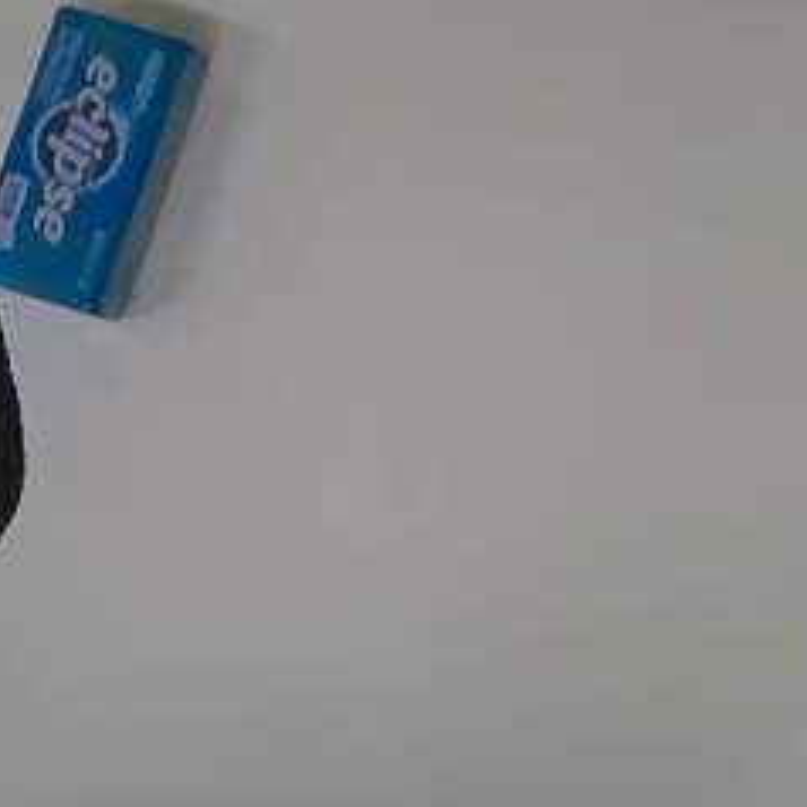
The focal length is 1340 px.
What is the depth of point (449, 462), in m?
0.363
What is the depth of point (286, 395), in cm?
36.4
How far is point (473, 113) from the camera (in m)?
0.375
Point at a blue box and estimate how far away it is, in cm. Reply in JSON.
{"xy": [96, 140], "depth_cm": 34.8}
